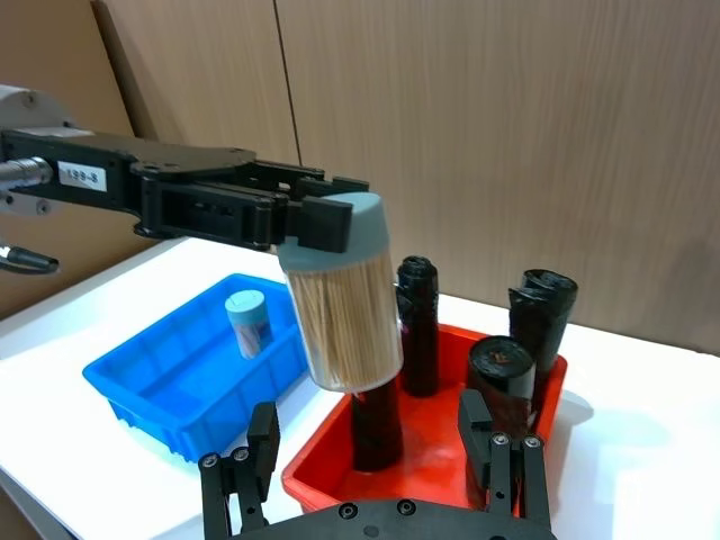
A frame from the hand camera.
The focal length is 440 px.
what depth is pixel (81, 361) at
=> 62.0 cm
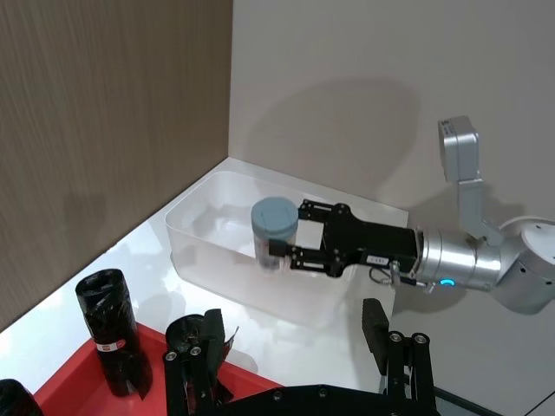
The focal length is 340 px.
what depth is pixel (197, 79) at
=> 70.0 cm
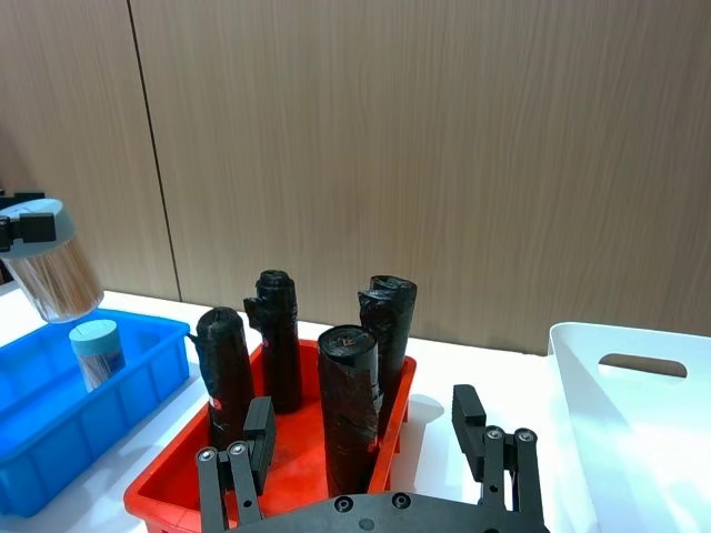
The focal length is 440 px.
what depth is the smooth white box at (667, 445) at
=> 43.6 cm
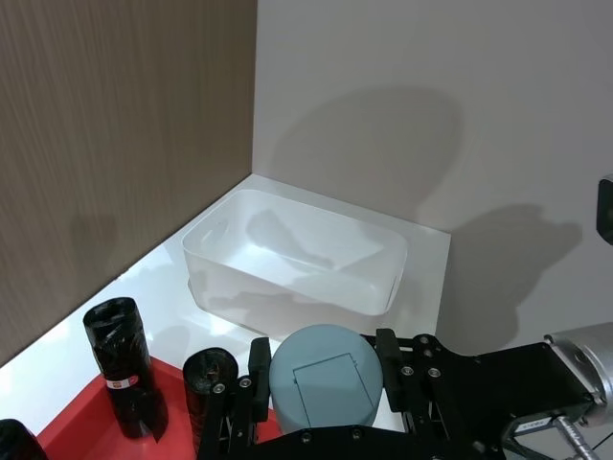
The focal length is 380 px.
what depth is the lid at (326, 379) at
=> 16.3 cm
